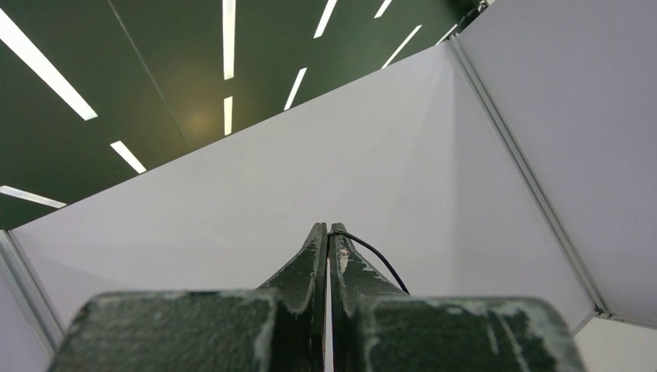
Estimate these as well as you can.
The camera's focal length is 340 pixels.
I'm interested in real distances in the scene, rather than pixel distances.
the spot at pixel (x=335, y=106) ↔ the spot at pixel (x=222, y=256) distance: 47.1 centimetres.
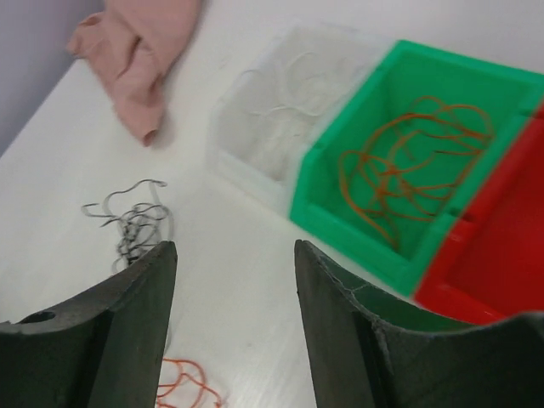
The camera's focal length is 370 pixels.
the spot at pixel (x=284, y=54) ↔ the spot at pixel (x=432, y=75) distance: 14.2 centimetres.
